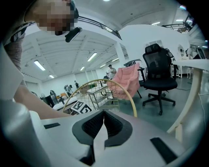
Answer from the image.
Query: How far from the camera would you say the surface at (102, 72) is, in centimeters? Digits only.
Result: 573.6
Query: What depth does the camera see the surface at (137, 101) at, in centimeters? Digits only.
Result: 98.3
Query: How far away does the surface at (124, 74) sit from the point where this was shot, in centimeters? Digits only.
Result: 128.7
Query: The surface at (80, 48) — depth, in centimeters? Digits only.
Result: 202.1
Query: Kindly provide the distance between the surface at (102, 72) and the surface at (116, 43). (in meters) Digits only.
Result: 3.759
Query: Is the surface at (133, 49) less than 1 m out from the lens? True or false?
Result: False.
